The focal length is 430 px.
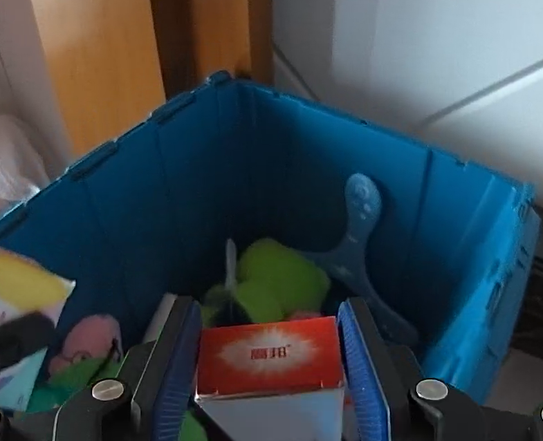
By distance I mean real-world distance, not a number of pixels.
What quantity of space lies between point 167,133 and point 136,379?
1.307 feet

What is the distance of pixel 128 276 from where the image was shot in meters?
0.474

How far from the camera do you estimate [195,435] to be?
334 mm

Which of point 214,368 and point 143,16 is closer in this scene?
point 214,368

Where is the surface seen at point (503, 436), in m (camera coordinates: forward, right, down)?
(0.068, 0.046, 0.044)

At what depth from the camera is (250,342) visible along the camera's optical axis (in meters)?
0.115

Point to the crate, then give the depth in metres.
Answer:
[279,154], 0.534 metres

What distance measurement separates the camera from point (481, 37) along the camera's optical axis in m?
0.440

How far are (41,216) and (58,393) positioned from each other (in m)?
0.178

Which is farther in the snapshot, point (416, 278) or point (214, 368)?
point (416, 278)

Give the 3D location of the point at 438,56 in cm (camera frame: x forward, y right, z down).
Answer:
(48.4, 21.5, -20.8)

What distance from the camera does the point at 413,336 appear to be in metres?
0.522

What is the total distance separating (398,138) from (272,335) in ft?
1.177

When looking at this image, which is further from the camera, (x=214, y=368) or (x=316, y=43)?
(x=316, y=43)

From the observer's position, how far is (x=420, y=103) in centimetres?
54.2

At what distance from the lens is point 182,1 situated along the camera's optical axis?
0.500m

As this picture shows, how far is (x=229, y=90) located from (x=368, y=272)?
0.967 feet

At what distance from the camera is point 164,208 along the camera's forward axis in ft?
1.597
